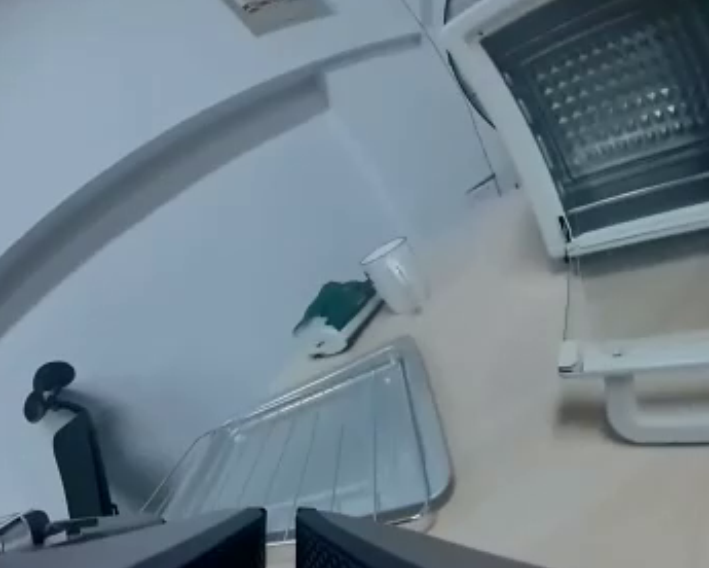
Operator: Say which is more distant from the camera: the point at x=188, y=145 or the tray at x=325, y=447.
Robot: the point at x=188, y=145
Operator: Say which is more distant from the camera: the point at x=241, y=124 or the point at x=444, y=367.
Robot: the point at x=241, y=124
Operator: Say which is more distant from the camera: the point at x=545, y=151 or the point at x=255, y=188.
Robot: the point at x=255, y=188
